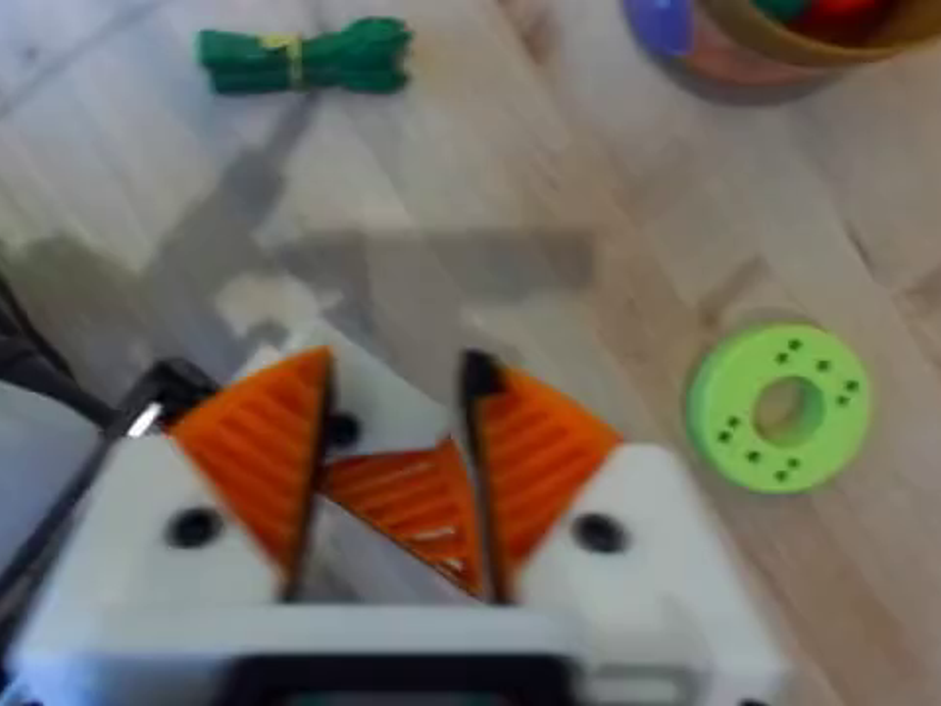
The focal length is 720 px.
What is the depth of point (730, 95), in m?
0.360
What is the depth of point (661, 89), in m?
0.359
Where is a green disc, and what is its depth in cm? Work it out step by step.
Pixel: (785, 459)
Edge pixels: (718, 469), (844, 343)
Apparent size = √((844 − 718)² + (469 − 343)²) = 178 px
Actual size ≈ 8.9 cm
Distance from the camera = focal length × actual size ÷ apparent size = 720 × 8.9 ÷ 178 = 36.0 cm
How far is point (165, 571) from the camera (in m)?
0.112
